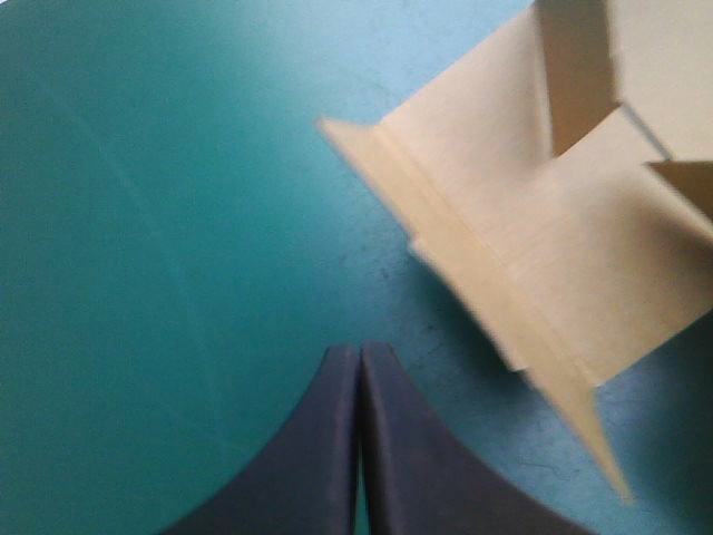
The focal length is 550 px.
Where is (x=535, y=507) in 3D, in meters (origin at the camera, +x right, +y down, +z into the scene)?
(0.020, 0.030, 0.062)

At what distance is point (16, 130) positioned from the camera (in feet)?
1.329

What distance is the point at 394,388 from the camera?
3.80 inches

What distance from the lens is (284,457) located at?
76mm

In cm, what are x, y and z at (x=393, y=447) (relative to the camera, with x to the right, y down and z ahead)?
(0.6, 2.9, 7.8)

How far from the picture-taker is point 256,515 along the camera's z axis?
6.1cm

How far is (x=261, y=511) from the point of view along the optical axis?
0.062m

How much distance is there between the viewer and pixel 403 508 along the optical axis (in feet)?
0.207

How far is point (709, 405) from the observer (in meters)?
0.306

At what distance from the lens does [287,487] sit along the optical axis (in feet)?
0.222

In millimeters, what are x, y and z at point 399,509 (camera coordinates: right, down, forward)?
(5, 31, 64)

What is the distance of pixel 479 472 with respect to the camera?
2.82 inches
